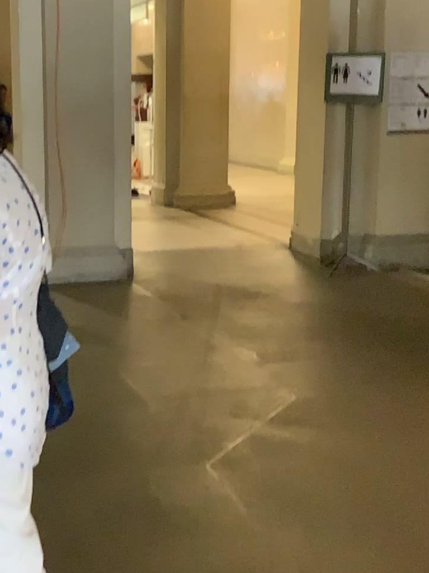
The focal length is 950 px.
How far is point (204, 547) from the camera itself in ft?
10.5

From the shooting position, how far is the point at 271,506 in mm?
3512

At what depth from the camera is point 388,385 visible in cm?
492

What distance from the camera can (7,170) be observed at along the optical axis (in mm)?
1859

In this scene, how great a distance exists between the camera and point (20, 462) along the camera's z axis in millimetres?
1935
